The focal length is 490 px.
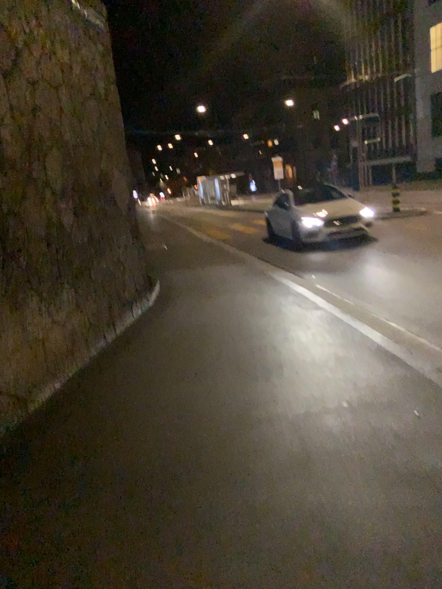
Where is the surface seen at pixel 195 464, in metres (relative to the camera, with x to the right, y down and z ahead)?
(-0.14, 1.01, 2.79)

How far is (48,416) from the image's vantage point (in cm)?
361

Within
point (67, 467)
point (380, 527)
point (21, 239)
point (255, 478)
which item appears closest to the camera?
point (380, 527)

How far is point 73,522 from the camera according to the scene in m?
2.38

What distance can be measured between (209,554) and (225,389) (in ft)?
5.83

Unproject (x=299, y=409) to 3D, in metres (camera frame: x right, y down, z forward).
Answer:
(0.55, 0.84, 3.36)

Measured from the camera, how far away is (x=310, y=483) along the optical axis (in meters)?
2.52

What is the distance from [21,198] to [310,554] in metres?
3.13

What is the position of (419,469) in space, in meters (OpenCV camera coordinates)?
(1.05, 0.95, 2.57)

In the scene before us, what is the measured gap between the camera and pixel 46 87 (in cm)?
434

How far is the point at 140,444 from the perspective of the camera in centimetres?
308

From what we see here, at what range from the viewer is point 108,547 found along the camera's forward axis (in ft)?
7.16

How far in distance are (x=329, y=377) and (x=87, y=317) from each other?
2.45m

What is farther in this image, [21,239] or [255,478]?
[21,239]

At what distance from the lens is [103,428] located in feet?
11.0

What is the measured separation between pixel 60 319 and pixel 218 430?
1.85 metres

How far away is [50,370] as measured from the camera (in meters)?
3.97

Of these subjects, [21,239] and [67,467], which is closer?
[67,467]

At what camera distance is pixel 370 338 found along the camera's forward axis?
4637 millimetres

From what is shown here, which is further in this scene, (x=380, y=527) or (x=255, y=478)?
(x=255, y=478)

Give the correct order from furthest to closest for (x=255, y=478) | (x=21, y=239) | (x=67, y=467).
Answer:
(x=21, y=239)
(x=67, y=467)
(x=255, y=478)

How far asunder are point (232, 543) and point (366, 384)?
1897mm

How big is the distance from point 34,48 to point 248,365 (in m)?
3.29
